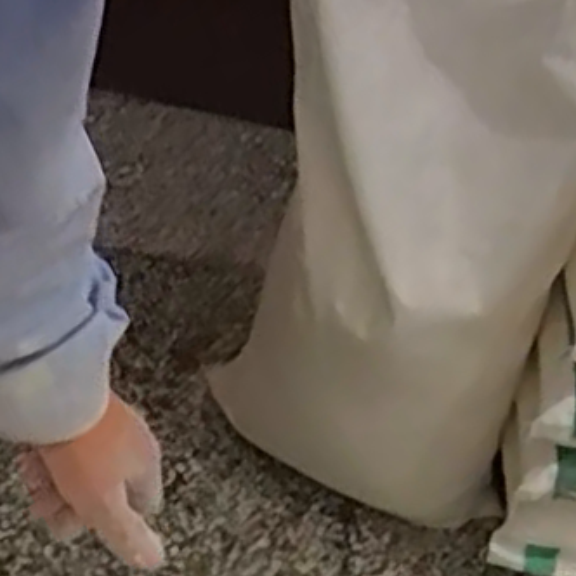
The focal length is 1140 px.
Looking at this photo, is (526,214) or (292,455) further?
(292,455)

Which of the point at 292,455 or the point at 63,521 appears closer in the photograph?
the point at 63,521

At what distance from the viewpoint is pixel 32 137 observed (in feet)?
1.159

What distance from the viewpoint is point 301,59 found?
1205mm

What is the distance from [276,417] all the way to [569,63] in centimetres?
61.7

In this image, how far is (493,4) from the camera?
1.125m

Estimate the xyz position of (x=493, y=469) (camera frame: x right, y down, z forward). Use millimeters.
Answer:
(279, 246, 1532)

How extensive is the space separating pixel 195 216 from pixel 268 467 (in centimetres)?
49.4

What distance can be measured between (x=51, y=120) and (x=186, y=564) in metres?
1.154

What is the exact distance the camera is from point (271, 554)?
1.452 meters

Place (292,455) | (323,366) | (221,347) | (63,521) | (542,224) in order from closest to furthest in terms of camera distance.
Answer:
(63,521) → (542,224) → (323,366) → (292,455) → (221,347)

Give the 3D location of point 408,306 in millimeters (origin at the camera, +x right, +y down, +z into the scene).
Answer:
(128, 19, 1207)

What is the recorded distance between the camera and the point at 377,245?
1.208m

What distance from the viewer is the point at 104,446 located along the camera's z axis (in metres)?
0.615

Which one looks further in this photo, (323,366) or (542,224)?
(323,366)

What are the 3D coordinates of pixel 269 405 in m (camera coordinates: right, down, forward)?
(-0.023, 0.153, 1.485)

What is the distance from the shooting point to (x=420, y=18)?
114.5cm

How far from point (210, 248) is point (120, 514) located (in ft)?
3.985

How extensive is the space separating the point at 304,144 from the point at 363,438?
0.343 meters

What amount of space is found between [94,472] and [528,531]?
806 mm

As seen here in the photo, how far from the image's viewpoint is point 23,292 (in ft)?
1.603

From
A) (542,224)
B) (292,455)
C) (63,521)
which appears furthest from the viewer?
(292,455)

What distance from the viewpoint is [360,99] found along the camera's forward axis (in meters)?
1.157
